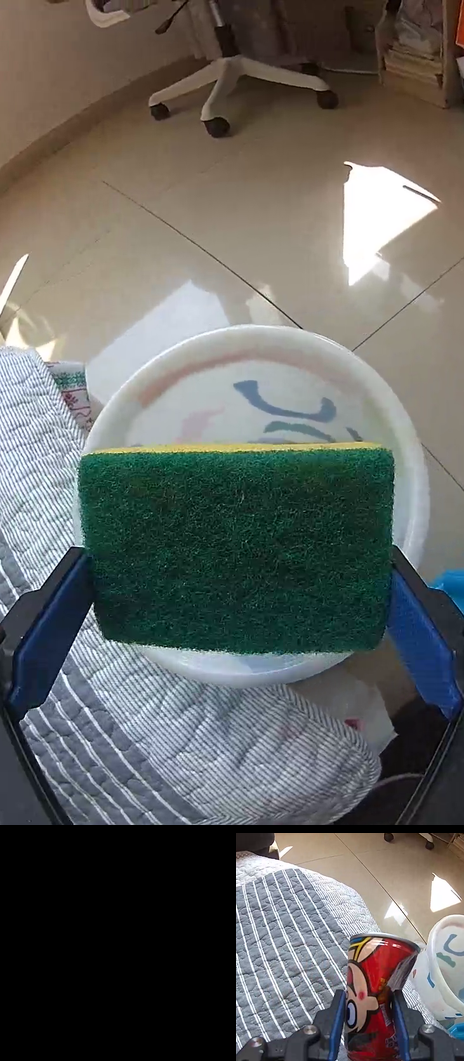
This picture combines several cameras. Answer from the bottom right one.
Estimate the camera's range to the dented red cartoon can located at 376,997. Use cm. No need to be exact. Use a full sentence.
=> From the lens, the dented red cartoon can located at 376,997 is about 10 centimeters away.
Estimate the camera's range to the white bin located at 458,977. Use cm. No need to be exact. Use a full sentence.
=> From the lens, the white bin located at 458,977 is about 38 centimeters away.
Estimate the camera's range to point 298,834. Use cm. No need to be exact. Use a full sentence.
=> From the lens, point 298,834 is about 90 centimeters away.
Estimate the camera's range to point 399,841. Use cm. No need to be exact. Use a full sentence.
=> From the lens, point 399,841 is about 101 centimeters away.
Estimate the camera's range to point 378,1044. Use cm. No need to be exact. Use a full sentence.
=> From the lens, point 378,1044 is about 9 centimeters away.
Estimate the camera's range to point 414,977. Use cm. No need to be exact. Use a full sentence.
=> From the lens, point 414,977 is about 31 centimeters away.
